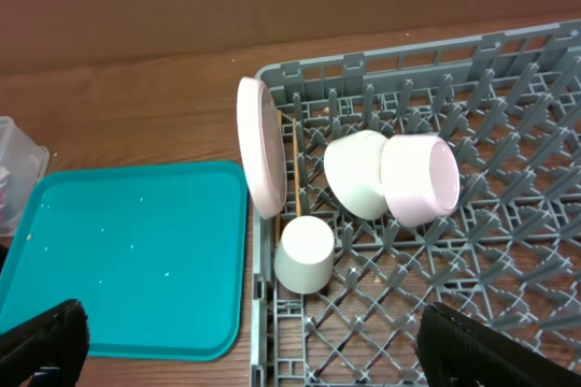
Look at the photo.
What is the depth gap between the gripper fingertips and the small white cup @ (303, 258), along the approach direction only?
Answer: 9.2 in
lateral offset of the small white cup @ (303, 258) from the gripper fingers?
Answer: 2.1 in to the right
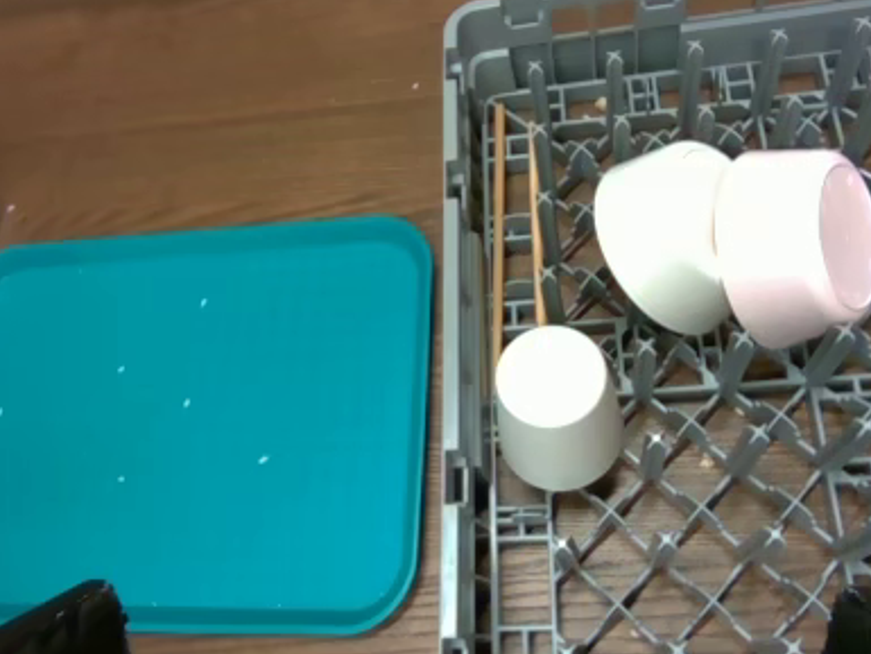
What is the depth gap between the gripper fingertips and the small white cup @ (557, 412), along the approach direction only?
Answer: 9.7 in
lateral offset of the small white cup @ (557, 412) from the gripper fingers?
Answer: 1.6 in to the right
